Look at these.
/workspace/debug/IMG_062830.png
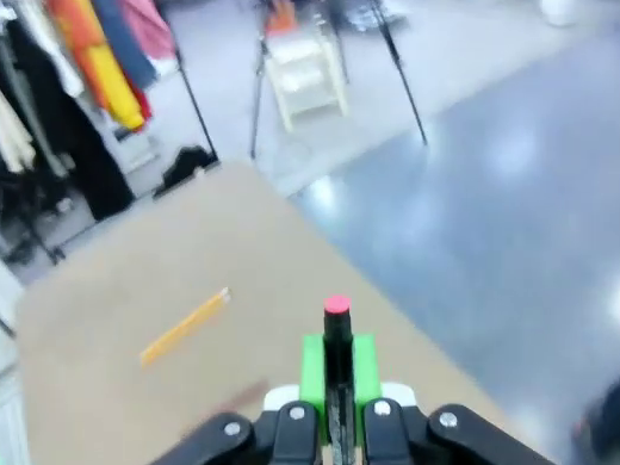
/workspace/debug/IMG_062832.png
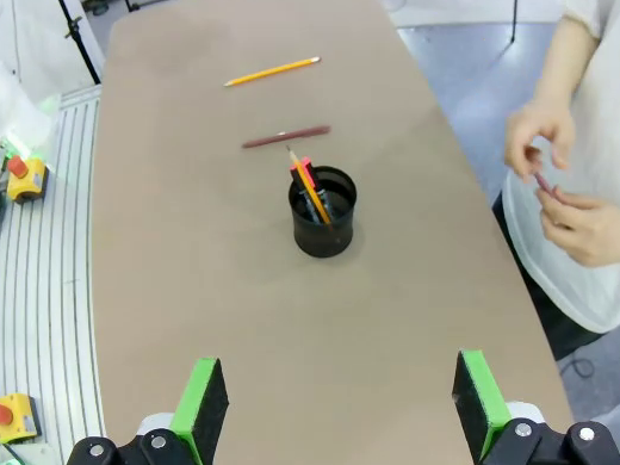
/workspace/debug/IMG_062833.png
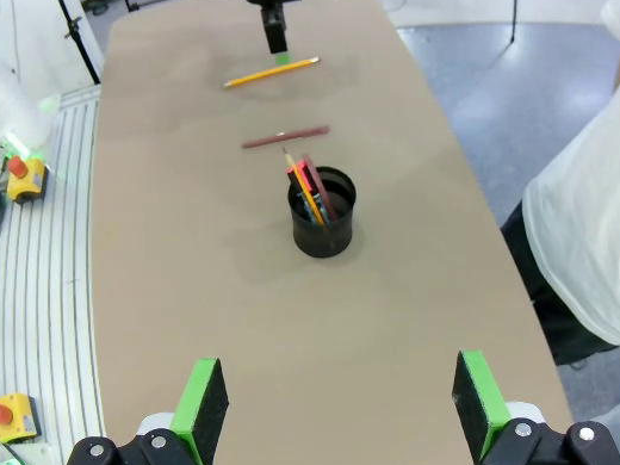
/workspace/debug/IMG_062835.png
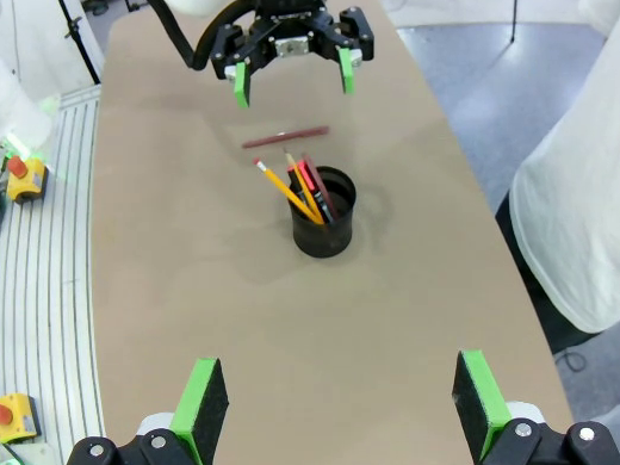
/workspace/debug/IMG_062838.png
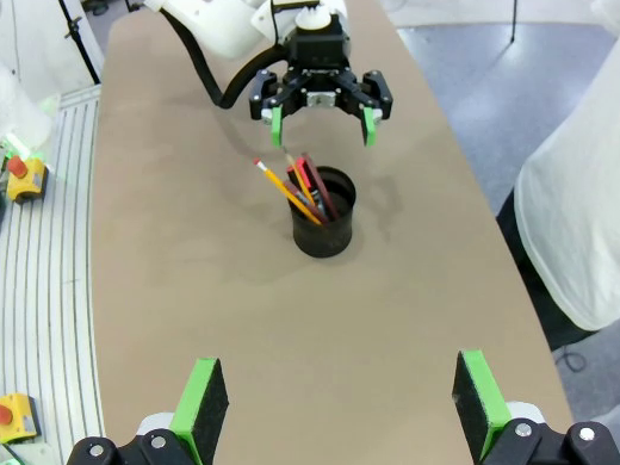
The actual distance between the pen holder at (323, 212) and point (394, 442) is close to 1.0 ft.
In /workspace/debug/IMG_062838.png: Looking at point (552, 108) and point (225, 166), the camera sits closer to point (225, 166).
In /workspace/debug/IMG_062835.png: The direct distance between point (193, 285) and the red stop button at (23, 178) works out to 1.7 ft.
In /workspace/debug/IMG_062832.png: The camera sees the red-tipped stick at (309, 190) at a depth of 1.7 ft.
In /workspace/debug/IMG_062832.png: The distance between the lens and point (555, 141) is 1.5 ft.
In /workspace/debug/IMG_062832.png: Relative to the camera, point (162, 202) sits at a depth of 2.1 ft.
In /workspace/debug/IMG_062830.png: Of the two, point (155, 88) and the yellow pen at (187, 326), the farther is point (155, 88).
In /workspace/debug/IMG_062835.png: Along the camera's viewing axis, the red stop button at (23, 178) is 2.6 ft out.
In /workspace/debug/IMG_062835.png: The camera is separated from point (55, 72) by 4.4 ft.
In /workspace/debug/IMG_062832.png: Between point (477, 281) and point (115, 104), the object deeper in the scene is point (115, 104).
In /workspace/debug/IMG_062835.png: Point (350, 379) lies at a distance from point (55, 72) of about 5.0 ft.
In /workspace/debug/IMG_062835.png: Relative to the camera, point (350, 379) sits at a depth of 1.7 ft.
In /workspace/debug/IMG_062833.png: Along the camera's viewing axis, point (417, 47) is 7.1 ft out.
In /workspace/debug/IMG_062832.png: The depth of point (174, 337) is 1.8 ft.
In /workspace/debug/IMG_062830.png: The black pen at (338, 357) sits 0.4 ft from the camera.
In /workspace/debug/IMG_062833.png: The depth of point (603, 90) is 6.7 ft.
